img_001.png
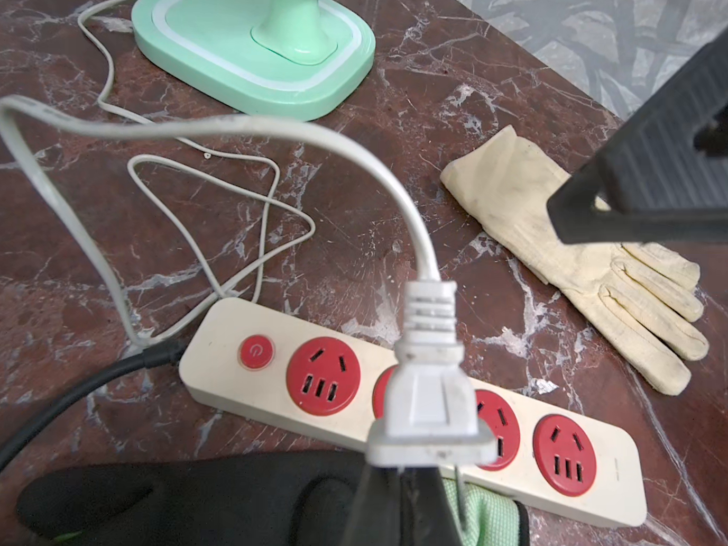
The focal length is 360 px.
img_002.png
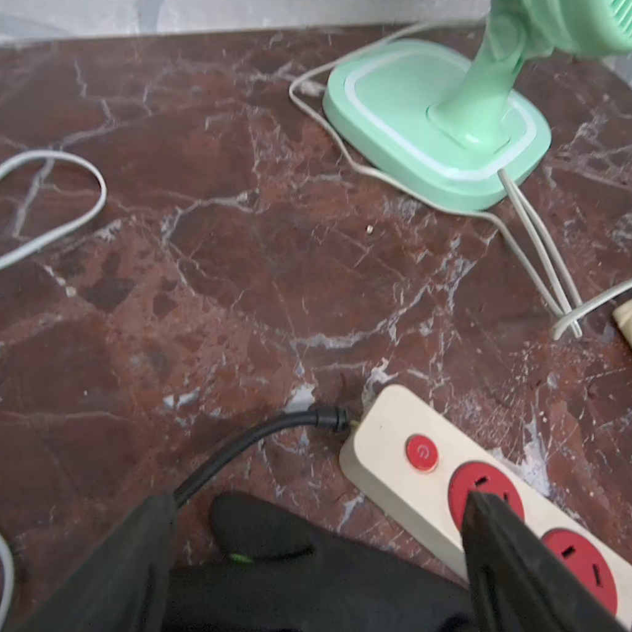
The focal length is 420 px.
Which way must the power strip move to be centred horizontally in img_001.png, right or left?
right

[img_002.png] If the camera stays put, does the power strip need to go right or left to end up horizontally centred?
left

